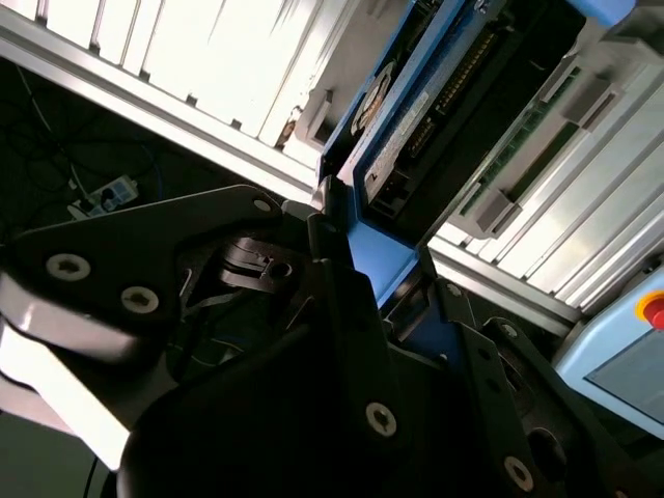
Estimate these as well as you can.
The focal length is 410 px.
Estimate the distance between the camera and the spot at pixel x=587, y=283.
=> About 421 millimeters.
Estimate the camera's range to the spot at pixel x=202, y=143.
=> Close to 350 millimeters.
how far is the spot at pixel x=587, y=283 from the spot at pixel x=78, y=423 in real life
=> 469 millimeters or so.
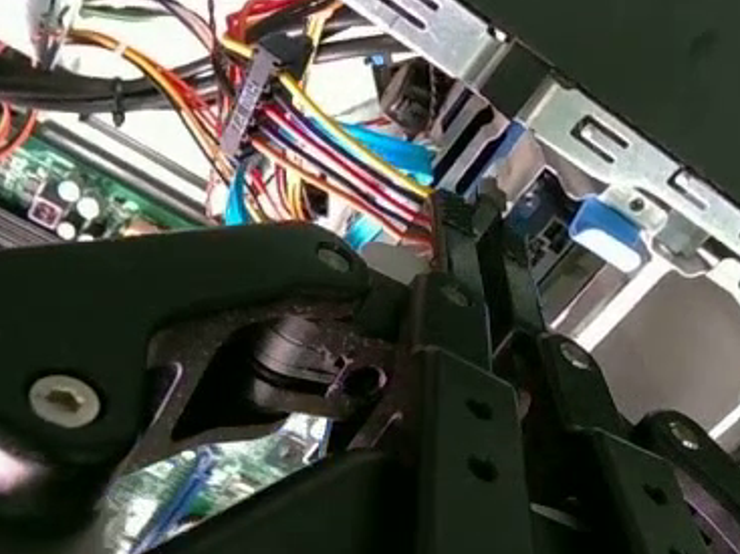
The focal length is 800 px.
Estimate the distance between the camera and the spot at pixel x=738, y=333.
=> About 227 millimeters.
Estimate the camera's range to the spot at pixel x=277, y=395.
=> Close to 110 millimeters.
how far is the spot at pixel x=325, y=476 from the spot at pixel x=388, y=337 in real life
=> 36 millimeters or so.
